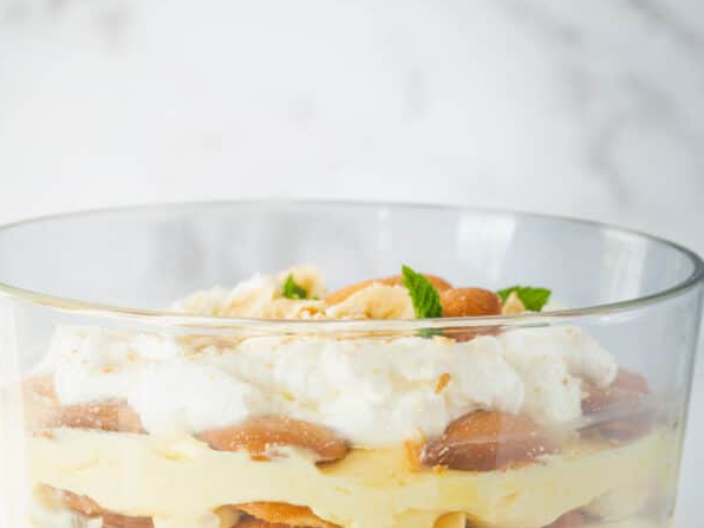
From the banana pudding dessert at (327, 523), how far is the spot at (38, 354)?
Answer: about 10.2 cm
what is distance between the whipped cream topping at (331, 377) and the spot at (24, 165)
Answer: about 45.1 cm
What's nearer the camera in this picture, the spot at (24, 165) or the spot at (38, 354)?
Answer: the spot at (38, 354)
the depth at the whipped cream topping?
Answer: about 72.4 cm
